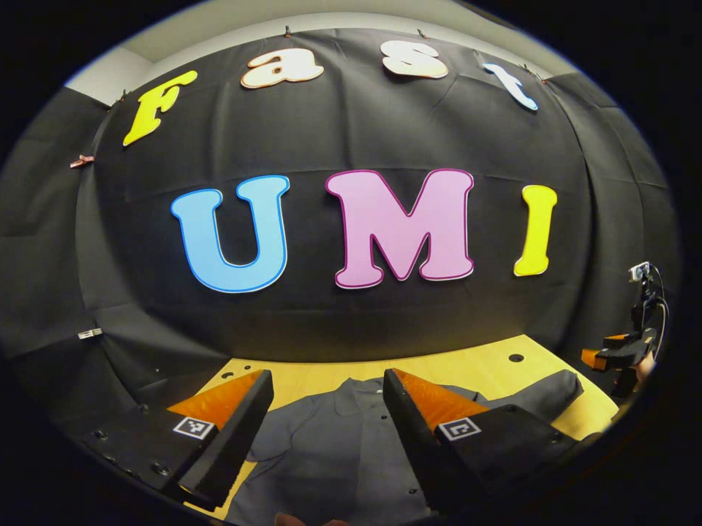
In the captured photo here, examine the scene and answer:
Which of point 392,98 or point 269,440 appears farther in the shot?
point 392,98

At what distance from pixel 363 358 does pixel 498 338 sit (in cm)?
47.3

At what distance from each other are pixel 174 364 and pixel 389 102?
1157 millimetres

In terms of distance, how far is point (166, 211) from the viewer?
495mm

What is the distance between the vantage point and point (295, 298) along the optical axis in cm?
58.6

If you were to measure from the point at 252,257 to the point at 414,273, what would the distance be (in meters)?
0.405

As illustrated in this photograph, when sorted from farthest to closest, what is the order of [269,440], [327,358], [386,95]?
[327,358]
[386,95]
[269,440]

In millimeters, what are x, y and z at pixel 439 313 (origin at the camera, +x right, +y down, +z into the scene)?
(248, 156, 610)

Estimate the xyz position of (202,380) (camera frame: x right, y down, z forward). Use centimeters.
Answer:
(-52.7, 48.5, 62.5)

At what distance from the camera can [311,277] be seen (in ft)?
1.869

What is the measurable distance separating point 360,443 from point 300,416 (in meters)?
0.173

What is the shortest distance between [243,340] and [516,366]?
85.8 centimetres

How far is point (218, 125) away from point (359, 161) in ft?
1.323

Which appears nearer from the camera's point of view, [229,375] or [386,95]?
[386,95]

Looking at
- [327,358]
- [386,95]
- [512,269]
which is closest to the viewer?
[386,95]

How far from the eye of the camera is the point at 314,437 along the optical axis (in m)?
0.358

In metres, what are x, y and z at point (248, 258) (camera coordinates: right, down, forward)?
(-0.255, -0.015, 0.545)

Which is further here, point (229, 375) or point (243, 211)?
point (229, 375)

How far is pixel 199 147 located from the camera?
1.514 ft

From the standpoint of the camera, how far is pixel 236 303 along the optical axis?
1.923 feet

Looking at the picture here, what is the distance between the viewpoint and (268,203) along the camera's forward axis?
514mm

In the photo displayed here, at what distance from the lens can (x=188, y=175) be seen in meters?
0.477

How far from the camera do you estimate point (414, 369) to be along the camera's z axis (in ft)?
1.987
